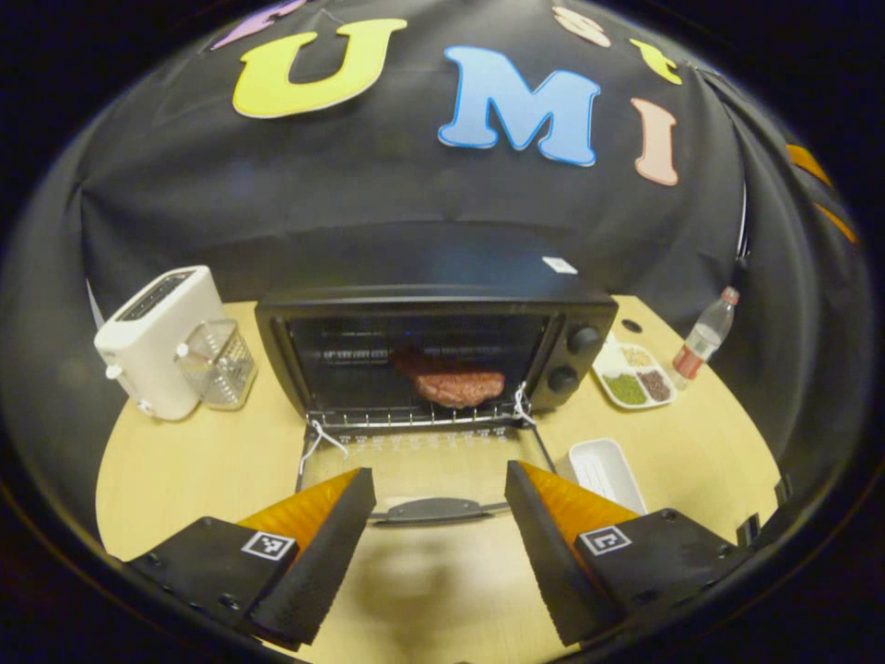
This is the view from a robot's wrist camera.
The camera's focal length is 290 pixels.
(1) How far back from the lens is the red label? In centimetres, please. A rough figure will do.
Solution: About 37 cm
(2) The red label at [683, 358] and the food at [454, 384]: distance? In centimetres, please. A rough figure will do.
Solution: About 42 cm
(3) From where this photo was taken, how far away is the food at [454, 384]? In centimetres, please. A rough figure will do.
Solution: About 30 cm
(4) how long is the food at [454, 384] actually, not in the image
In centimetres, please. A rough figure will do.
Solution: About 11 cm
